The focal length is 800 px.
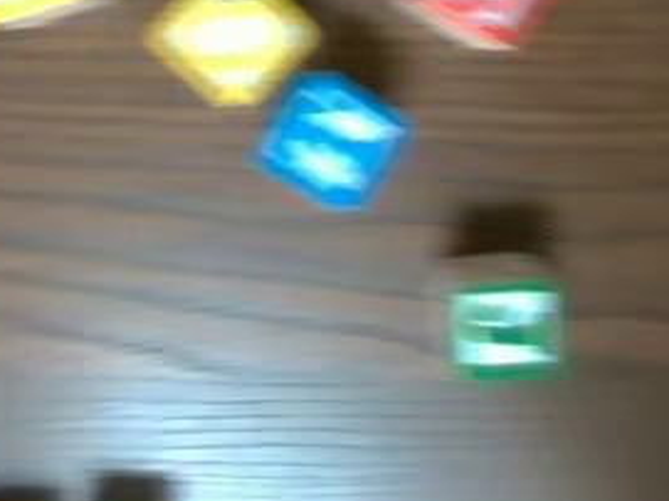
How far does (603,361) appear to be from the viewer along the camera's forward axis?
0.27 meters

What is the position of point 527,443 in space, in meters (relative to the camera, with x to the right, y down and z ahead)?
(0.065, 0.065, 0.279)

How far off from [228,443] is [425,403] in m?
0.07

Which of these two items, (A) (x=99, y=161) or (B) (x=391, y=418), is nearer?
(A) (x=99, y=161)

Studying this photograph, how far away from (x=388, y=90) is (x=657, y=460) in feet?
0.51

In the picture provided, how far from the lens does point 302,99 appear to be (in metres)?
0.22

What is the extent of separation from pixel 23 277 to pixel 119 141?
0.06 metres

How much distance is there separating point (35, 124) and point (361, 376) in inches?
5.31

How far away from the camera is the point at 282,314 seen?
0.27 m

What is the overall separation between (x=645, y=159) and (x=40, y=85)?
0.19 metres

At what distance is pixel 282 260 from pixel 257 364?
3.7 centimetres

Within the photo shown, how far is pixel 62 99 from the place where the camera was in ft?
0.82

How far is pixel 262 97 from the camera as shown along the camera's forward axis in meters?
0.25

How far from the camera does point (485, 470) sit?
0.923 feet

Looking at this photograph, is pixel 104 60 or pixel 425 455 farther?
pixel 425 455

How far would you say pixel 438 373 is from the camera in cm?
27.3

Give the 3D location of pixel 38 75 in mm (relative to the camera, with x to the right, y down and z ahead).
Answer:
(-94, -56, 249)

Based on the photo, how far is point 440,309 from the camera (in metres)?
0.27

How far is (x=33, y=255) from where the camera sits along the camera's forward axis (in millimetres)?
263

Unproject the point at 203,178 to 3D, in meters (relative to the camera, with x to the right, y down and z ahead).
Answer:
(-0.042, -0.023, 0.257)

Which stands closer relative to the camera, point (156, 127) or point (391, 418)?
point (156, 127)
